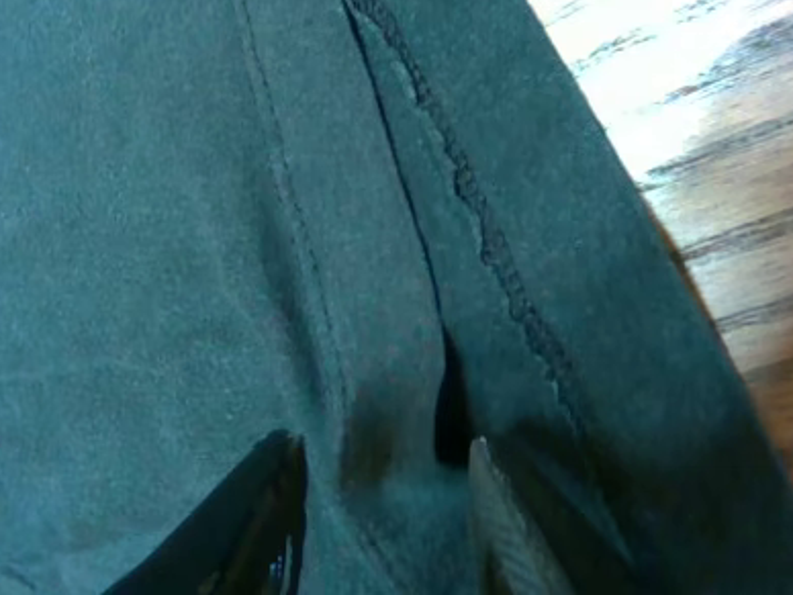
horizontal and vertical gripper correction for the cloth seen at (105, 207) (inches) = left 2.4; up 0.6
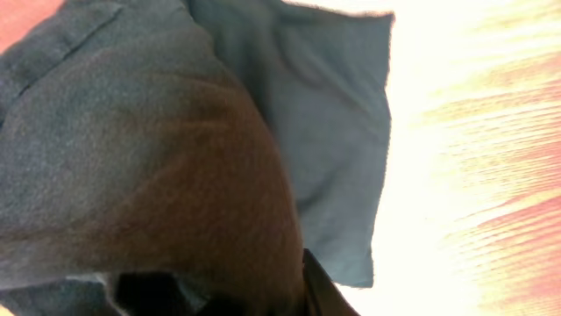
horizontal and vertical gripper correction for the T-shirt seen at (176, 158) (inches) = left 1.9; up 0.5
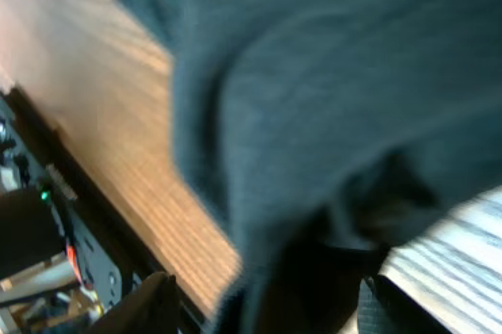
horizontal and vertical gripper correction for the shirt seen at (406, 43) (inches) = right 1.5; up 1.7
